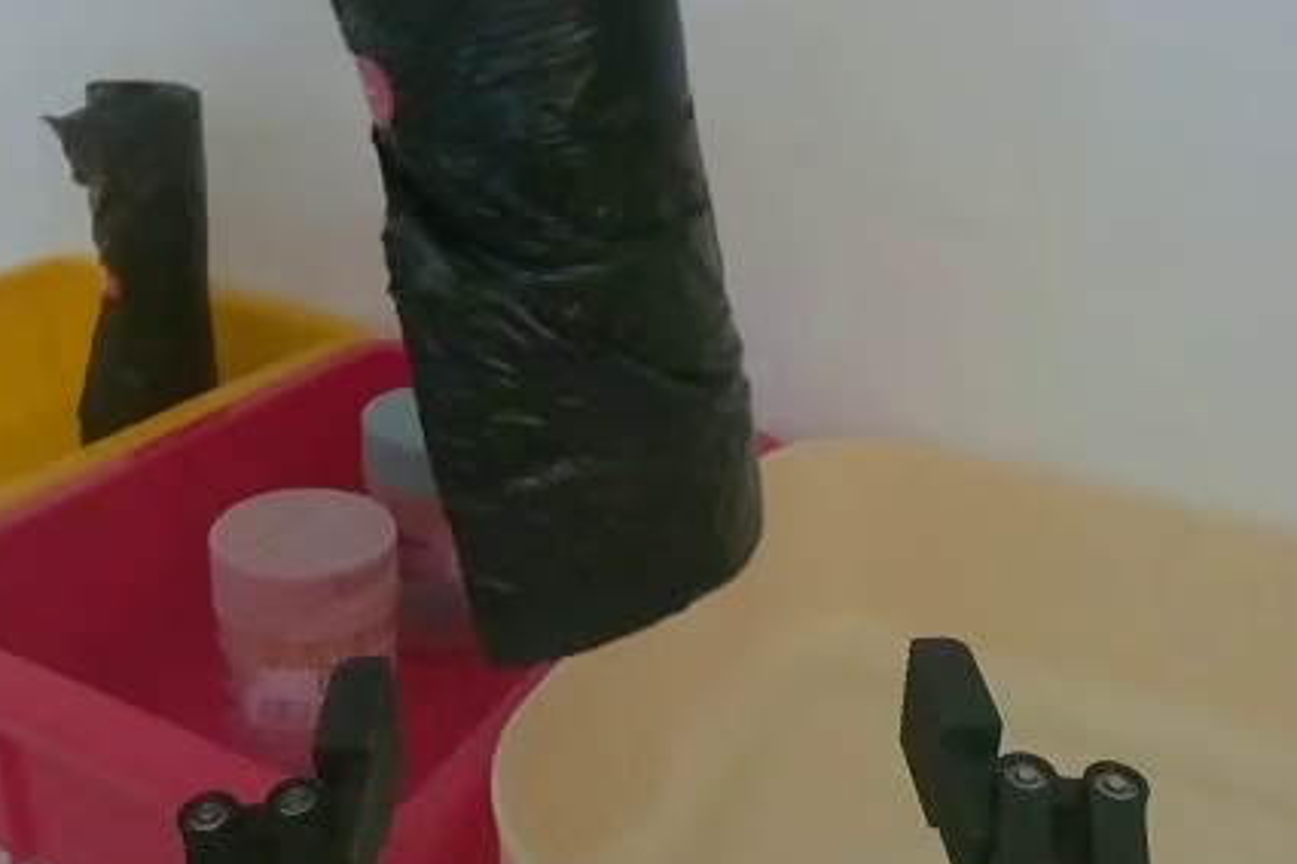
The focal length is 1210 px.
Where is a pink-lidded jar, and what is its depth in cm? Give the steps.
Position in the image: (303, 560)
Edges: (305, 490), (305, 743)
Size in the image = 743 − 490 = 253 px
Actual size ≈ 6.8 cm
Depth = focal length × actual size / size in the image = 1210 × 6.8 / 253 = 32.5 cm
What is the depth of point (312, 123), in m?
0.478
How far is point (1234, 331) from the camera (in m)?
0.356
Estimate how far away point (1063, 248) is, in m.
0.368
